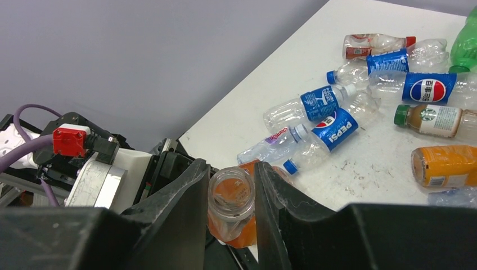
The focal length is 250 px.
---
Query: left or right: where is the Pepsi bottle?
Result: right
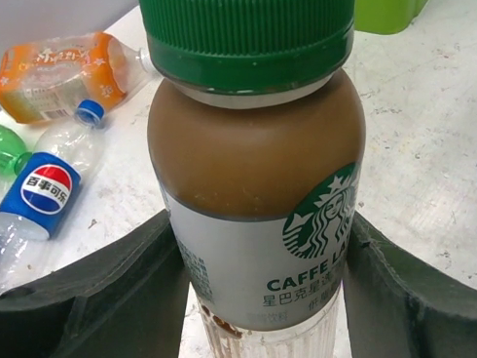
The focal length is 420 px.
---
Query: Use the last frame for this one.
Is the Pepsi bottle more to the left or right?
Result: left
